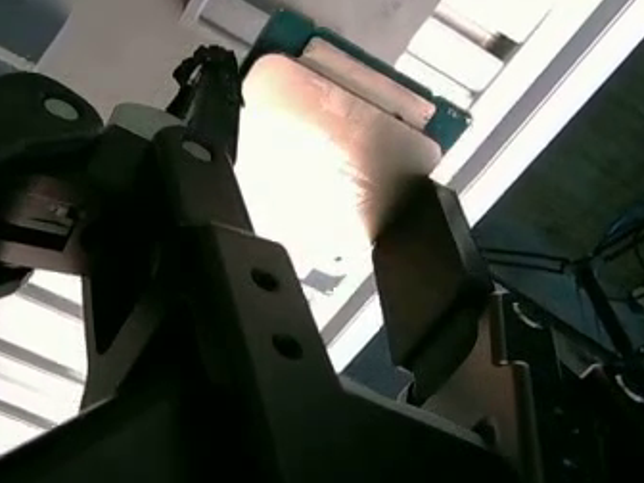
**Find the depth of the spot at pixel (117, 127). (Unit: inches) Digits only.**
4.6

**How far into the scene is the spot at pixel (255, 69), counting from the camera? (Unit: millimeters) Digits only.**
140

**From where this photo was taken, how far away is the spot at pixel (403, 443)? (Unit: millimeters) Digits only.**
87

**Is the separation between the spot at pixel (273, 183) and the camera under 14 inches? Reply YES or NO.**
YES

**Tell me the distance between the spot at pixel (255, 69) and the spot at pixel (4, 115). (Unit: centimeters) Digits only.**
5.3

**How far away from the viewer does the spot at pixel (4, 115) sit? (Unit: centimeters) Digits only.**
9.9

